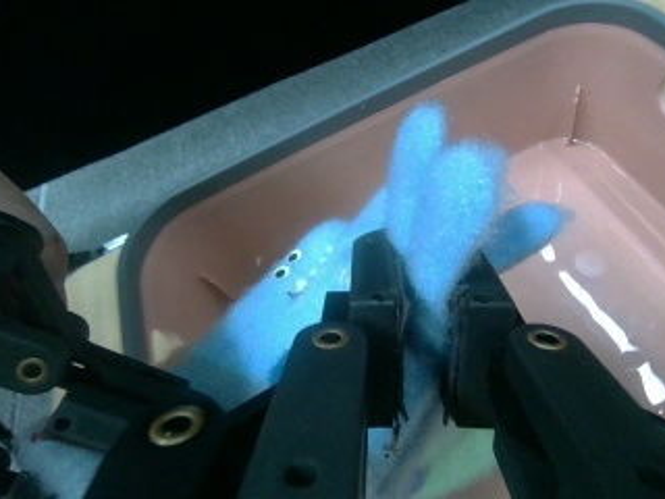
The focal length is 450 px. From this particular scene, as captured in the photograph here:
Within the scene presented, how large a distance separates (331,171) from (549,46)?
0.128 metres

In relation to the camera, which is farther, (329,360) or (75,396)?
(75,396)

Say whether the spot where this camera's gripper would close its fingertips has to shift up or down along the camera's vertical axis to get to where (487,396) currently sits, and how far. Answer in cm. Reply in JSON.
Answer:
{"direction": "down", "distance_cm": 1.9}

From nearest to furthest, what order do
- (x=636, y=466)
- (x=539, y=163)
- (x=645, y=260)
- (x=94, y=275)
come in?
(x=636, y=466) → (x=645, y=260) → (x=539, y=163) → (x=94, y=275)

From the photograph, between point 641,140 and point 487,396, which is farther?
point 641,140

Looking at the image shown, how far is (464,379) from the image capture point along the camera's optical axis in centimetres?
7.6

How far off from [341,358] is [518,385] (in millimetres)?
25

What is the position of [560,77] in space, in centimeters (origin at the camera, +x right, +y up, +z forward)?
(12.3, 9.3, 23.4)

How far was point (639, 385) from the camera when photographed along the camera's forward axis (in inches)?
7.57

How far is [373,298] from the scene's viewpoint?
7.5 centimetres

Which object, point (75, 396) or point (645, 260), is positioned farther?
point (645, 260)

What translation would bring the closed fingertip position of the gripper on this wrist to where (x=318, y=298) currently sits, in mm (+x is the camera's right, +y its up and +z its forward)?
(-21, -6, 9)

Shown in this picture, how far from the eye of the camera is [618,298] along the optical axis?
0.214 m

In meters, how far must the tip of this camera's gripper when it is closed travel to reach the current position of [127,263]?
0.152

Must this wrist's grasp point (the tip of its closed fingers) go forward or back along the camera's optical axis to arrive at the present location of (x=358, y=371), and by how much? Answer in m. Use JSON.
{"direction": "back", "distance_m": 0.051}

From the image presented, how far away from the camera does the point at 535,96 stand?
0.243 m

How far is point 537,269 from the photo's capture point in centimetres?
23.5

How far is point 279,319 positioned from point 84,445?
0.168 feet

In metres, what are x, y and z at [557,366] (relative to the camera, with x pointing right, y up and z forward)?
(0.031, -0.016, 0.060)

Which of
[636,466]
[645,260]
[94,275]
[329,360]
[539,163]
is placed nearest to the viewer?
[636,466]

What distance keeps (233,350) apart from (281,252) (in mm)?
156

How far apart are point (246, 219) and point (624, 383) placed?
0.202 metres

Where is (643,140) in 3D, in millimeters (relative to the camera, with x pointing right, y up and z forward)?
(160, 56, 220)

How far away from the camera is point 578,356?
2.43 inches

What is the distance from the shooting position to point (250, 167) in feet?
0.742

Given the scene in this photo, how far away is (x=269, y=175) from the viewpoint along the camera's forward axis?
0.231 meters
